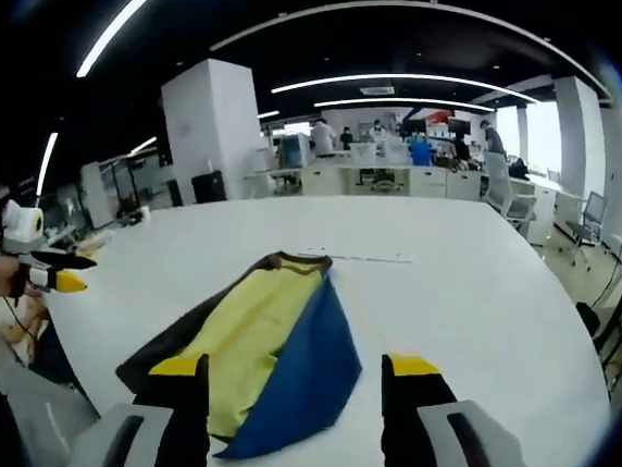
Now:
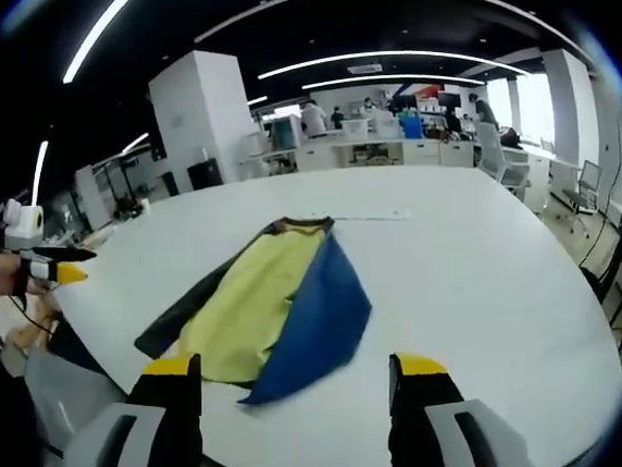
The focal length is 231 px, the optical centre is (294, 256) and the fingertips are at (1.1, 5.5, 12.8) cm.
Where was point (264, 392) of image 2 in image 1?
[242, 449]
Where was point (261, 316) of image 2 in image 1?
[244, 368]
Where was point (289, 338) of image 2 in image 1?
[273, 393]
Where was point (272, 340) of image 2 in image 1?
[252, 399]
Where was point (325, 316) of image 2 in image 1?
[311, 375]
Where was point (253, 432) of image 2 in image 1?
out of view
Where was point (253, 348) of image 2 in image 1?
[231, 407]
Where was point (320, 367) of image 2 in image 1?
[303, 428]
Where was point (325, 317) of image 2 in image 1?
[311, 376]
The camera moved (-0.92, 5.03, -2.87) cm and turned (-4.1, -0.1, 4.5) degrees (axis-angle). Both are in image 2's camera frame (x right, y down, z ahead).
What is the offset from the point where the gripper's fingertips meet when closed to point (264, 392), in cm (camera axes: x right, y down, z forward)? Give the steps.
Same point in image 1: (242, 449)
Lens distortion: too large to triangulate
Depth by eye ≈ 21.7 cm
Right of the camera ≈ -3.2 cm
Down from the camera ≈ 14.8 cm
From the fingertips = (right, down, depth) − fingertips = (-3.2, 14.8, 21.7) − (1.1, 5.5, 12.8) = (-4.3, 9.3, 8.9) cm
Between the fingers? no
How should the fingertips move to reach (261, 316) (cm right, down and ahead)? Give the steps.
Same point in image 1: (244, 368)
Lens distortion: too large to triangulate
Depth by eye ≈ 34.0 cm
Right of the camera ≈ -4.9 cm
Down from the camera ≈ 9.1 cm
From the fingertips = (right, down, depth) − fingertips = (-4.9, 9.1, 34.0) − (1.1, 5.5, 12.8) = (-6.0, 3.6, 21.2) cm
Between the fingers? no
